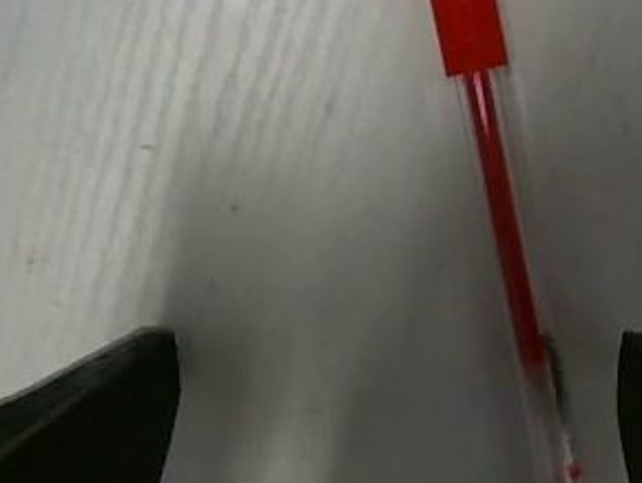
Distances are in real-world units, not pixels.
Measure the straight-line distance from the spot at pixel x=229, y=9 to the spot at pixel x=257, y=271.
1.7 inches
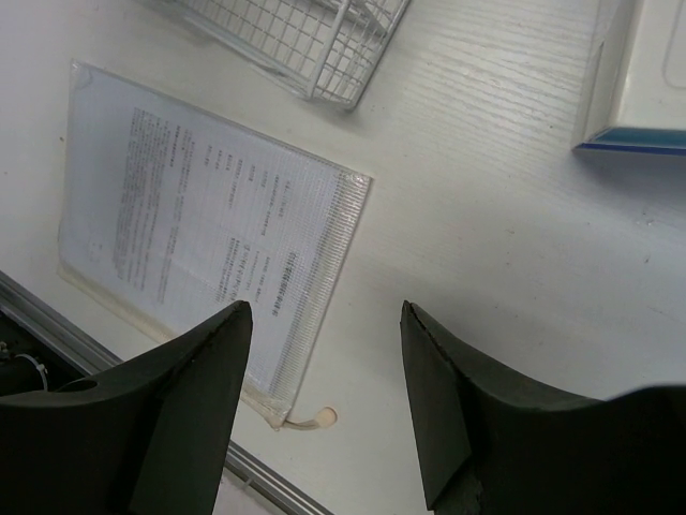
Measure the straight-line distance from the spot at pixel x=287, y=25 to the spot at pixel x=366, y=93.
3.3 inches
